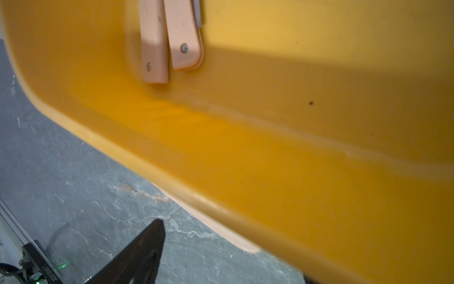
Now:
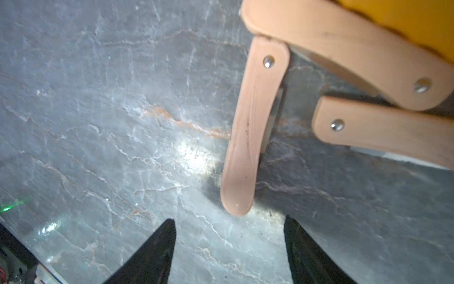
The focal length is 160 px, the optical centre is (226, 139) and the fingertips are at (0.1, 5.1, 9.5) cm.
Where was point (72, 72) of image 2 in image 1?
[80, 168]
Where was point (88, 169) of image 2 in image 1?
[97, 232]
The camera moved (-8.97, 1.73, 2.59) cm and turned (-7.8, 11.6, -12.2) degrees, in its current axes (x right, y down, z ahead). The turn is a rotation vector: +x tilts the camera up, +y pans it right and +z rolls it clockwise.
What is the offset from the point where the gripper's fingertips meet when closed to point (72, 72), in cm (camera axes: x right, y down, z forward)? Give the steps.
Same point in image 1: (80, 168)
Lens distortion: small
Corrected for the turn = (80, 168) rotated by (7.8, -11.6, 12.2) degrees = (5, 107)
Disparity in x = 5 − 72 = -67 px
Pixels from centre = 5 − 226 = -221 px
Depth = (focal length × move right − pixels from centre × move ahead) ÷ disparity = (160 × (-8.97) − (-221) × 2.59) ÷ (-67) = (-1435.2 − (-572.39)) ÷ (-67) = -862.81 ÷ (-67) = 12.9 cm
Right of the camera ≈ -12.6 cm
Down from the camera ≈ -5.1 cm
Offset = (right, down, depth) − fingertips = (-12.6, -5.1, 12.9) − (0.1, 5.1, 9.5) = (-12.7, -10.2, 3.4) cm
Between the fingers? no
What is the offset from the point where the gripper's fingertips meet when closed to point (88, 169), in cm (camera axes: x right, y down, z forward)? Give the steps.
Same point in image 1: (97, 232)
Lens distortion: small
Corrected for the turn = (97, 232) rotated by (7.8, -11.6, 12.2) degrees = (25, 185)
Disparity in x = 25 − 88 = -63 px
Pixels from centre = 25 − 226 = -201 px
Depth = (focal length × move right − pixels from centre × move ahead) ÷ disparity = (160 × (-8.97) − (-201) × 2.59) ÷ (-63) = (-1435.2 − (-520.59)) ÷ (-63) = -914.61 ÷ (-63) = 14.5 cm
Right of the camera ≈ -12.7 cm
Down from the camera ≈ 2.6 cm
Offset = (right, down, depth) − fingertips = (-12.7, 2.6, 14.5) − (0.1, 5.1, 9.5) = (-12.8, -2.5, 5.0) cm
Between the fingers? no
